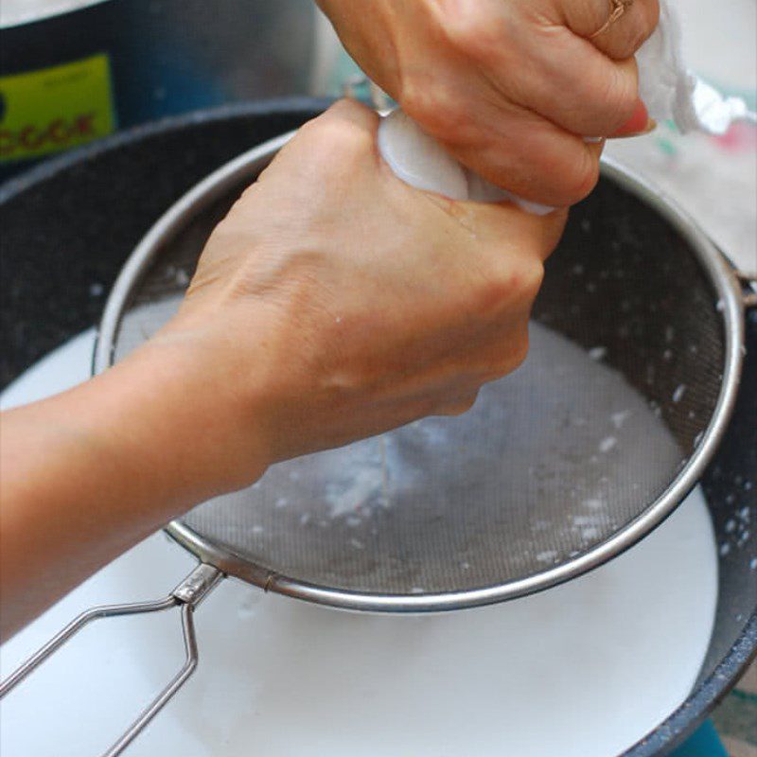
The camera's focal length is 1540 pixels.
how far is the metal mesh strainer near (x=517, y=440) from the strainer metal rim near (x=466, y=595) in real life My estimate is 11.4 cm.
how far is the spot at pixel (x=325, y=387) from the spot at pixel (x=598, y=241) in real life My estimate is 20.8 cm.
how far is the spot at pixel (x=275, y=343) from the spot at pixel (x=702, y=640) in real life My estimate is 20.0 cm.
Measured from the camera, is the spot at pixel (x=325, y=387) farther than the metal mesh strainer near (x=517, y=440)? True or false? False.
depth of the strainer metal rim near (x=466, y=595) 47.0 cm from the camera.
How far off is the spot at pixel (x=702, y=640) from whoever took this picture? Maybe 51.4 cm.
